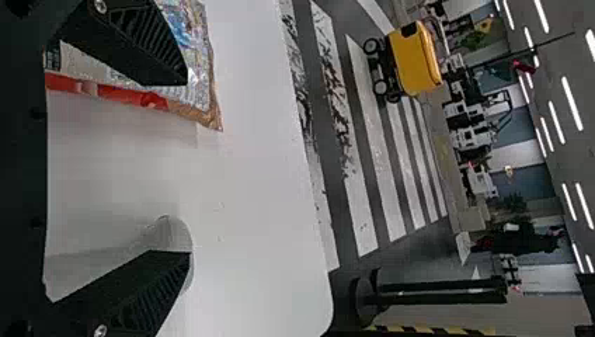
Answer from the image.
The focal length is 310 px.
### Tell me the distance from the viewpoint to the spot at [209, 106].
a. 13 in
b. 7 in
a

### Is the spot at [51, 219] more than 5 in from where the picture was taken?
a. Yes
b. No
a

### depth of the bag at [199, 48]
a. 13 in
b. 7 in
a

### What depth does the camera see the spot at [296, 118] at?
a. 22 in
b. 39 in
a

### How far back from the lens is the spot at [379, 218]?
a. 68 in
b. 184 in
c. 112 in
c

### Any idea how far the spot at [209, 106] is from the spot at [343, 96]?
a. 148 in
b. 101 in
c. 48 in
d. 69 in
b

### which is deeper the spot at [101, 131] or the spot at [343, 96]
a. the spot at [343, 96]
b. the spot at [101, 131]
a

